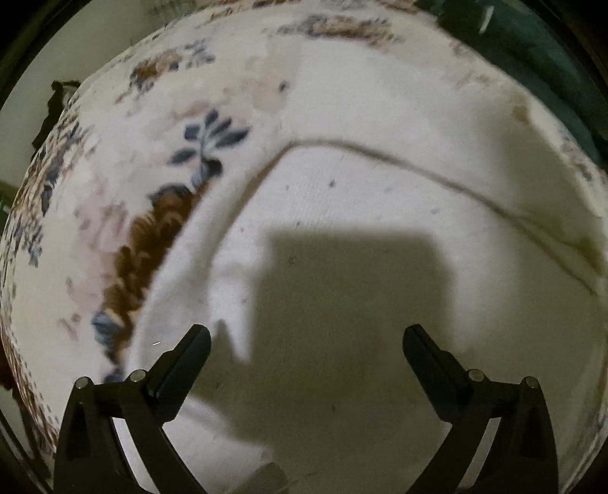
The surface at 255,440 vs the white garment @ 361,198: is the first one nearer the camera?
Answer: yep
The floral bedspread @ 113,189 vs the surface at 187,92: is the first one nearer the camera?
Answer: yep
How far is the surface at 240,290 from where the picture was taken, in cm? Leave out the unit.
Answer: 12.4
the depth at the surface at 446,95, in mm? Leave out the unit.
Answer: 183
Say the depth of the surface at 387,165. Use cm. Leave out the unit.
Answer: 15.0
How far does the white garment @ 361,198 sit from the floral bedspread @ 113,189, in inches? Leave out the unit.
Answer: 8.0
